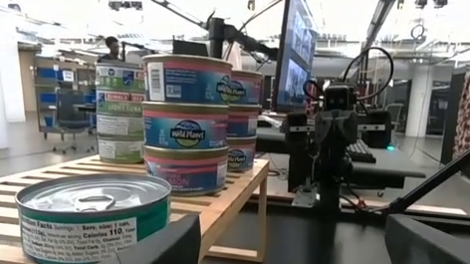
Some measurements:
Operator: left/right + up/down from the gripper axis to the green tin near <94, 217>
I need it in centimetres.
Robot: left 9.9 centimetres and down 2.3 centimetres
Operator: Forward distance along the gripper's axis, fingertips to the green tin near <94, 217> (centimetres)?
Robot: 5.1 centimetres
